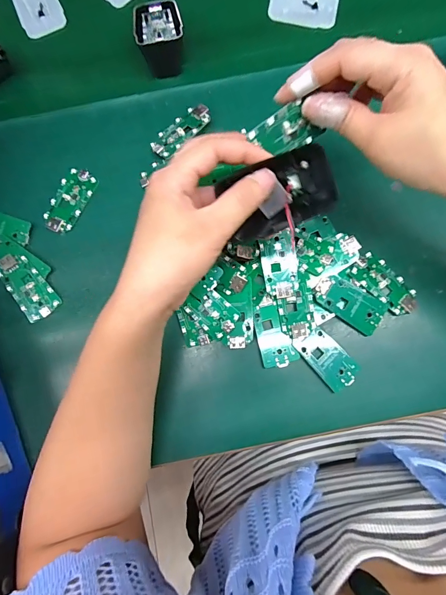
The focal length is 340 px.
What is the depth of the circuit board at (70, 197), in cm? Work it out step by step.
Edges: (87, 170), (52, 231)
True size: about 6.7 cm
Size in pixels = sqrt((87 - 52)^2 + (231 - 170)^2) = 70 px
Depth = focal length * true size / size in pixels = 340 * 6.7 / 70 = 32.5 cm
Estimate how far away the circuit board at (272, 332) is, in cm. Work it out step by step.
Edges: (255, 306), (284, 367)
True size: about 6.0 cm
Size in pixels = sqrt((284 - 255)^2 + (367 - 306)^2) = 68 px
Depth = focal length * true size / size in pixels = 340 * 6.0 / 68 = 30.0 cm
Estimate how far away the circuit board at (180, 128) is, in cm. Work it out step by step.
Edges: (154, 154), (208, 108)
True size: about 6.7 cm
Size in pixels = sqrt((208 - 154)^2 + (154 - 108)^2) = 71 px
Depth = focal length * true size / size in pixels = 340 * 6.7 / 71 = 32.1 cm
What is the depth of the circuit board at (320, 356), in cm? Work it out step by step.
Edges: (307, 336), (351, 385)
True size: about 5.7 cm
Size in pixels = sqrt((351 - 307)^2 + (385 - 336)^2) = 66 px
Depth = focal length * true size / size in pixels = 340 * 5.7 / 66 = 29.4 cm
